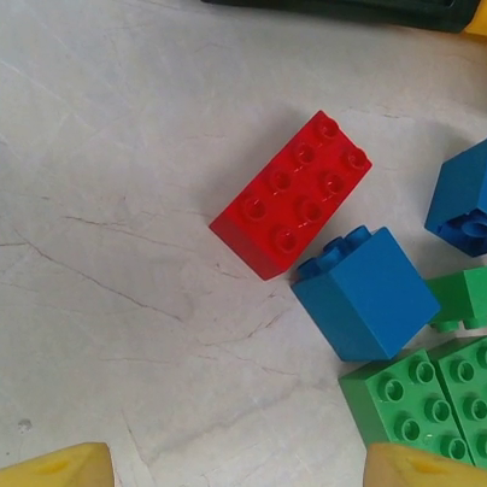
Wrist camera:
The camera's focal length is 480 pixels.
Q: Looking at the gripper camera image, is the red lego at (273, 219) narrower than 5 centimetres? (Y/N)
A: Y.
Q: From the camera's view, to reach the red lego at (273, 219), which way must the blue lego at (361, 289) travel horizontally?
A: Left.
